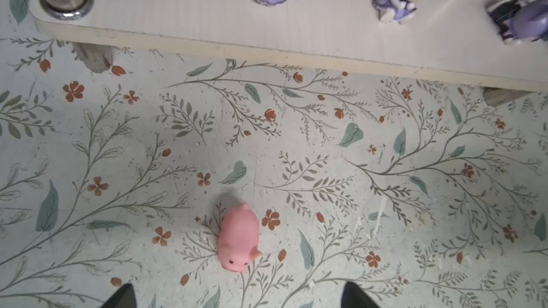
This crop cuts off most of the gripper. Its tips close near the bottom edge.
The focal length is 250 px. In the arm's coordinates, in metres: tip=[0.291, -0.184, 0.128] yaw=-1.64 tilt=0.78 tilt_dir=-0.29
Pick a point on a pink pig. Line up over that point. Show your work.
Pink pig: pixel (239, 238)
Spot straight below the gripper: (205, 265)
Error right in the image: about 0.023 m
Error up in the image: about 0.019 m
Image right, in the arm's axes = (cos(yaw), sin(yaw)) = (cos(-1.64), sin(-1.64)) = (-0.069, -0.998)
Image up, in the arm's axes = (-sin(yaw), cos(yaw)) = (0.998, -0.069)
Move = error right * image right + error up * image up = 0.023 * (-0.069, -0.998) + 0.019 * (0.998, -0.069) = (0.017, -0.024) m
New position = tip + move = (0.291, -0.184) + (0.017, -0.024) = (0.308, -0.208) m
Length of the move = sqrt(0.017^2 + (-0.024)^2) = 0.029 m
Lined up already (within 0.02 m)? 0.029 >= 0.02, so no
